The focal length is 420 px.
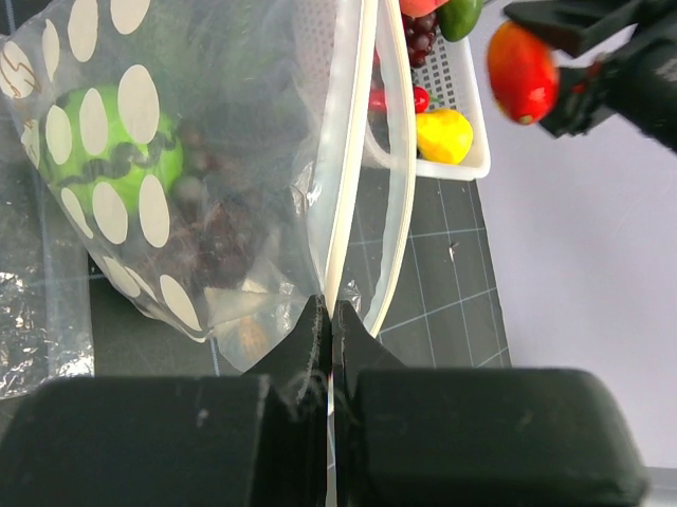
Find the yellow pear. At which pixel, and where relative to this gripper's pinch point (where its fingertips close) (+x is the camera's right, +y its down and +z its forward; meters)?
[444, 135], offset (0.130, -0.163, 0.350)

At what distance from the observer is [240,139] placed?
0.474 ft

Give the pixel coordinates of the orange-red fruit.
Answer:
(522,72)

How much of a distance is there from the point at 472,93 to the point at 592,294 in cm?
40.1

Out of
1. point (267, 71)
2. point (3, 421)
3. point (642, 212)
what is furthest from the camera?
point (642, 212)

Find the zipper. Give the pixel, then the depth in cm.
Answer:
(348, 158), 11.6 cm

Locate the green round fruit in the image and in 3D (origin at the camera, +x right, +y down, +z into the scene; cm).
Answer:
(116, 158), at (-10.4, -4.5, 19.2)

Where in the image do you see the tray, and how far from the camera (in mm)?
(465,169), 492 mm

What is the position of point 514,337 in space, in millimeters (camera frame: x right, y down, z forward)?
(322, 150, 760)

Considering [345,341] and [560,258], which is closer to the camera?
[345,341]

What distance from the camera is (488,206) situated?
2.486 feet

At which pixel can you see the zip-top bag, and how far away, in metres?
(243, 127), 0.143 metres

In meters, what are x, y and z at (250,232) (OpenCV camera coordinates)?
(-0.032, -0.008, 0.151)

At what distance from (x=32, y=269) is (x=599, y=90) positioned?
16.29 inches

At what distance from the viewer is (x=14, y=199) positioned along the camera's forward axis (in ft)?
0.844

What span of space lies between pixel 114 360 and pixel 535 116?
0.353 metres

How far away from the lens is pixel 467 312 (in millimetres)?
655

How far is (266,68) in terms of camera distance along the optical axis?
0.439 ft

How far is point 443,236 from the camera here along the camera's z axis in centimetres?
63.6

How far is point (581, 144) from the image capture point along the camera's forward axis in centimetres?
67.6

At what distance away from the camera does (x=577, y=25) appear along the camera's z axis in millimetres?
288

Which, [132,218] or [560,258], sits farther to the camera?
[560,258]

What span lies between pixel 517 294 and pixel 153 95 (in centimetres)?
73.1
